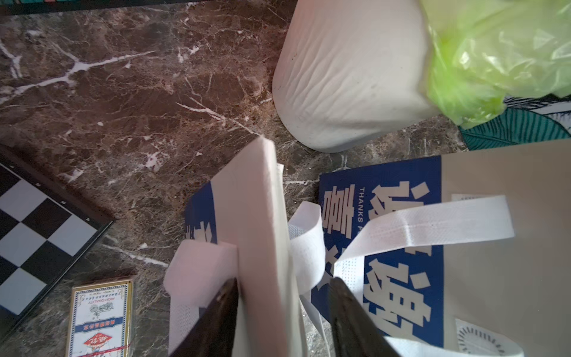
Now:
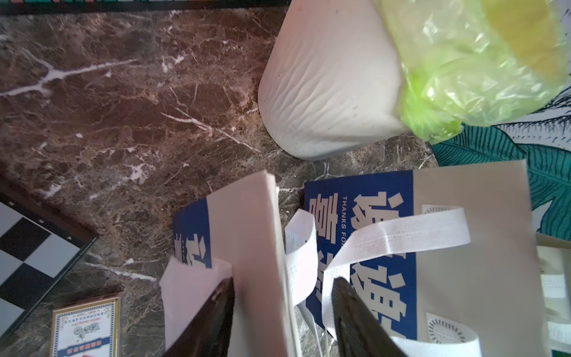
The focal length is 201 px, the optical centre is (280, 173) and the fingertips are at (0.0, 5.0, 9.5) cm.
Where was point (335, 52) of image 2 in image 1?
[351, 23]
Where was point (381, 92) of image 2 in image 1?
[404, 66]
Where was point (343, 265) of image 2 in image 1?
[356, 257]
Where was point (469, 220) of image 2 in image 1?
[512, 209]
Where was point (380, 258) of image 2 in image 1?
[401, 254]
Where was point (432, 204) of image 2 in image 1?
[464, 194]
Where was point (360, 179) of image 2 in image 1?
[380, 168]
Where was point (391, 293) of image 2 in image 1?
[413, 294]
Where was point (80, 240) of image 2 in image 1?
[97, 222]
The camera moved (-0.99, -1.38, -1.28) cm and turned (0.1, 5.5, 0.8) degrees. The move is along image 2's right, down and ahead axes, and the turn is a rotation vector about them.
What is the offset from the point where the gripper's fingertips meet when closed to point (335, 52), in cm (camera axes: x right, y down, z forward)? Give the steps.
Same point in image 1: (351, 23)
Lens distortion: small
Corrected for the turn = (351, 23) rotated by (-0.1, -5.5, -0.8) degrees = (328, 27)
Disparity in y = 27 - 52 = -25 px
Pixels from centre = 27 - 173 = -146 px
Depth = (focal length * move down - pixels from centre * move ahead) / disparity = (201 * (-1.38) - (-146) * (-1.28)) / (-25) = (-277.38 - 186.88) / (-25) = -464.26 / (-25) = 18.6 cm
Right of the camera ~ 5.1 cm
Down from the camera ~ -10.5 cm
Offset = (right, down, depth) - fingertips = (5.1, -10.5, 18.6) - (0.0, 5.0, 9.5) = (5.1, -15.5, 9.1) cm
Between the fingers? no
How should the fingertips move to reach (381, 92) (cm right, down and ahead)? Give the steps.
Same point in image 1: (404, 66)
Lens distortion: small
Corrected for the turn = (404, 66) rotated by (-0.1, -5.5, -0.8) degrees = (377, 70)
Disparity in y = 70 - 92 = -22 px
Pixels from centre = 70 - 173 = -103 px
Depth = (focal length * move down - pixels from centre * move ahead) / disparity = (201 * (-1.38) - (-103) * (-1.28)) / (-22) = (-277.38 - 131.84) / (-22) = -409.22 / (-22) = 18.6 cm
Right of the camera ~ 9.4 cm
Down from the camera ~ -7.0 cm
Offset = (right, down, depth) - fingertips = (9.4, -7.0, 18.6) - (0.0, 5.0, 9.5) = (9.4, -12.0, 9.1) cm
Between the fingers? no
